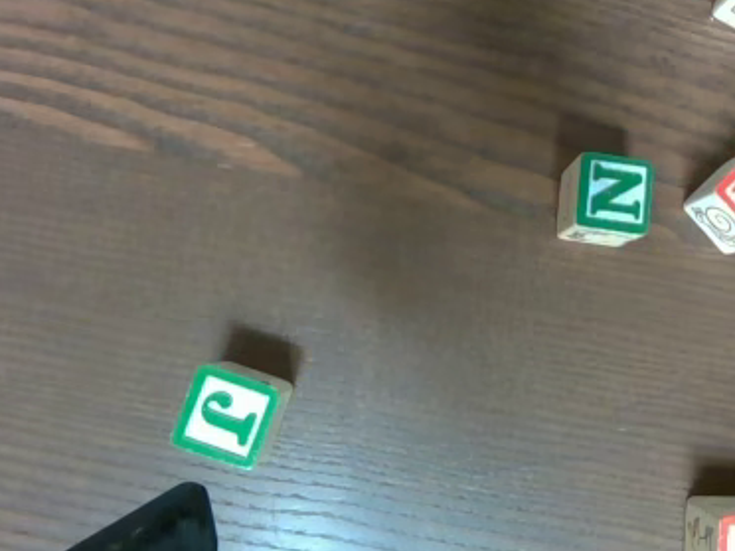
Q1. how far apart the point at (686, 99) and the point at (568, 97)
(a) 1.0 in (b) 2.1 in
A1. (b)

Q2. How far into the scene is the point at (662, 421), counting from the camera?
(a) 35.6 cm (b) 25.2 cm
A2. (b)

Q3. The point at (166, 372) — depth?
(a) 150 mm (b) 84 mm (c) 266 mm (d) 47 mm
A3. (c)

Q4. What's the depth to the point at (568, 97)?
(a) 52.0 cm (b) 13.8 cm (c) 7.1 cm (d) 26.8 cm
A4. (d)

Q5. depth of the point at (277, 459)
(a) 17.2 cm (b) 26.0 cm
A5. (b)

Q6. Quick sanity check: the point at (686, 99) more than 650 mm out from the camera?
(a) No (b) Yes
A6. (a)

